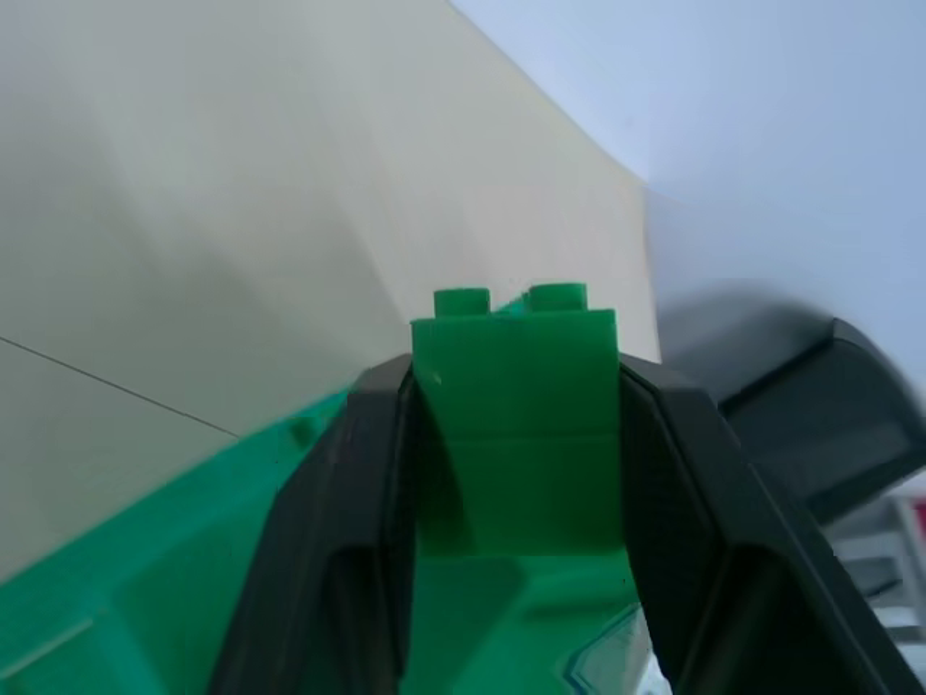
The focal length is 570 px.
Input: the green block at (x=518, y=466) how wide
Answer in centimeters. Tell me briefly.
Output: roughly 2.6 centimeters
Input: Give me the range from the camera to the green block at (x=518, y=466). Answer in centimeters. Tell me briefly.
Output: Looks like 7.9 centimeters.
